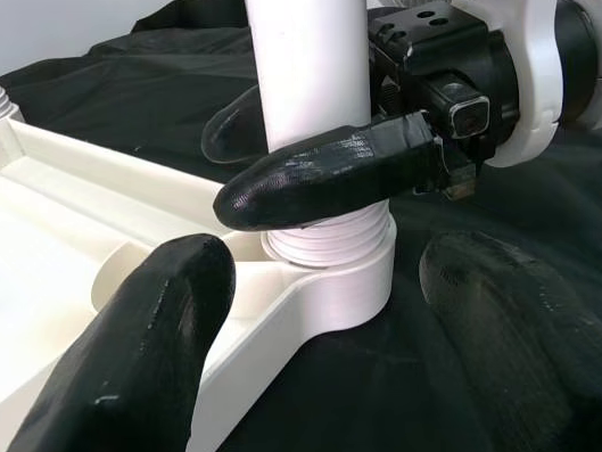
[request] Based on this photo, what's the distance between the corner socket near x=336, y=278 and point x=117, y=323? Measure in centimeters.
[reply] It comes to 12.7cm.
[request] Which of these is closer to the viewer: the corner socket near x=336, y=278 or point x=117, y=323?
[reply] Point x=117, y=323.
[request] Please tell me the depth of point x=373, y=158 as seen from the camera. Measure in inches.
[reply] It's roughly 5.2in from the lens.
